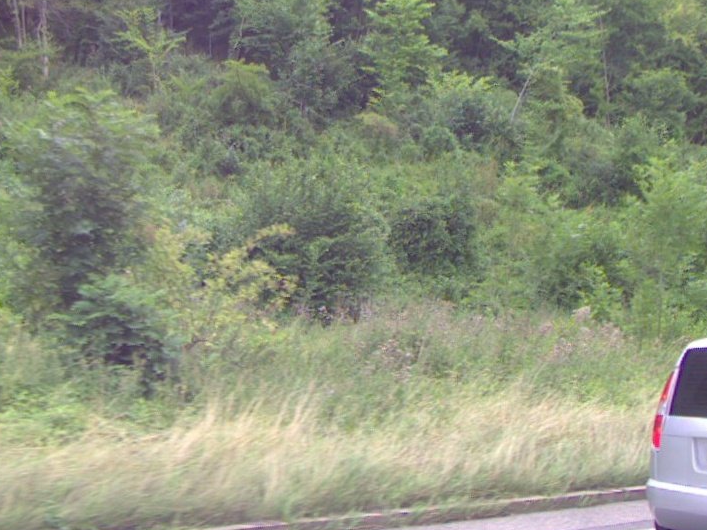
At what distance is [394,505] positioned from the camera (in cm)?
849

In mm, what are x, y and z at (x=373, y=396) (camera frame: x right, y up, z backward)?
(205, -1495, -11807)

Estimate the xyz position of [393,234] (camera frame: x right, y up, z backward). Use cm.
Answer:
(145, 114, -4107)

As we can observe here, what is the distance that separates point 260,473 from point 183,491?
976mm

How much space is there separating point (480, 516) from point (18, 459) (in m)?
4.10

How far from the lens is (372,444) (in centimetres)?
908

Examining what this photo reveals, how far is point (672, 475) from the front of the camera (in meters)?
5.83

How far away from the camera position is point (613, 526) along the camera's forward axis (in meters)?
5.95

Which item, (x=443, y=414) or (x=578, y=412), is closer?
(x=578, y=412)

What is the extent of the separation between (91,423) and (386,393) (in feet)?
13.5

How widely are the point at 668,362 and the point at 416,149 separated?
1712 inches

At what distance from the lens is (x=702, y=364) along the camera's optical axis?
19.5 ft

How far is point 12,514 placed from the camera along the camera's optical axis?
637cm

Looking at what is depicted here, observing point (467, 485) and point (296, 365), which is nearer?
point (467, 485)

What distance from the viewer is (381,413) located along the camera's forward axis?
10.0m

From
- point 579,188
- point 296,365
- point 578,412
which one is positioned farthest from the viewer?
point 579,188

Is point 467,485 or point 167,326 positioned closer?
point 467,485

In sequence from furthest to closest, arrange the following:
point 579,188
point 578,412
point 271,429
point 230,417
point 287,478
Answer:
point 579,188 > point 230,417 > point 271,429 > point 287,478 > point 578,412

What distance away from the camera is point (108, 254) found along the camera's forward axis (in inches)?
483

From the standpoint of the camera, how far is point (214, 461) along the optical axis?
26.0ft

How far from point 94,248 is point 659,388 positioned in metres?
8.08

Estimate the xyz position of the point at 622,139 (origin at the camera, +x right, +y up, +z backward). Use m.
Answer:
(11.96, 5.43, -48.83)

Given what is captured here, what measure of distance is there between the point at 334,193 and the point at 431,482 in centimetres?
2234
